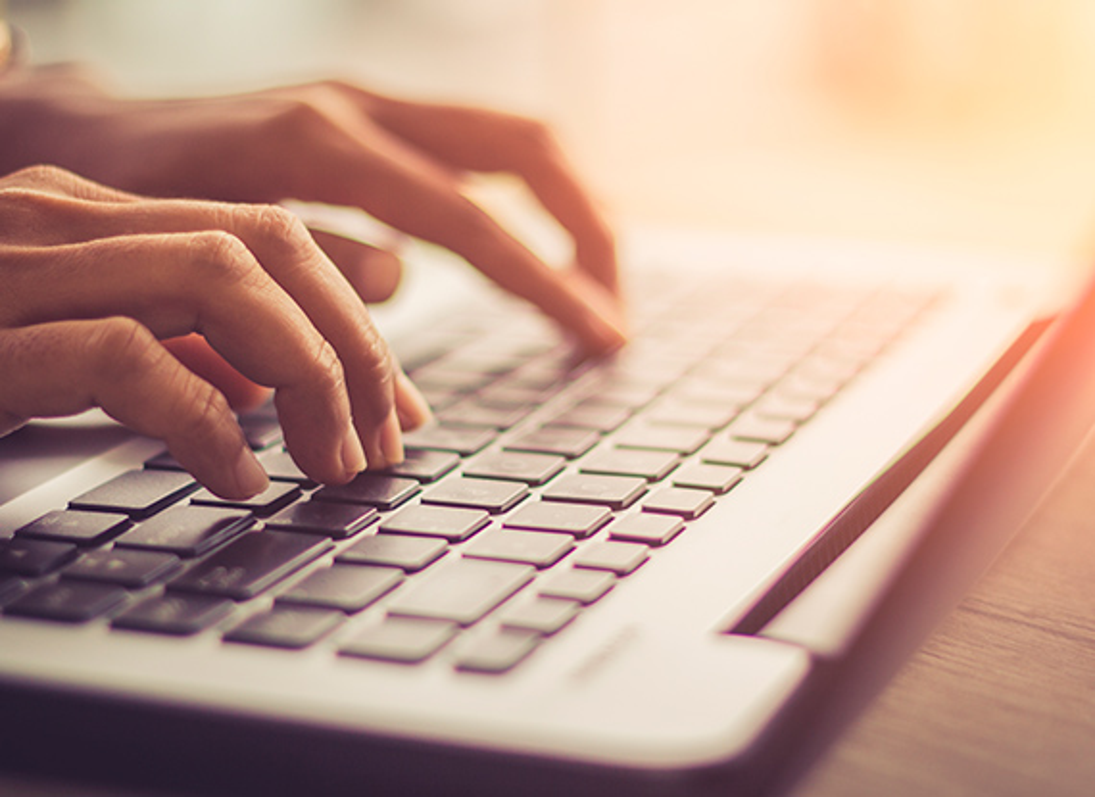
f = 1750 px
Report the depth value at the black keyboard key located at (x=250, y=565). 0.30 metres from the camera.
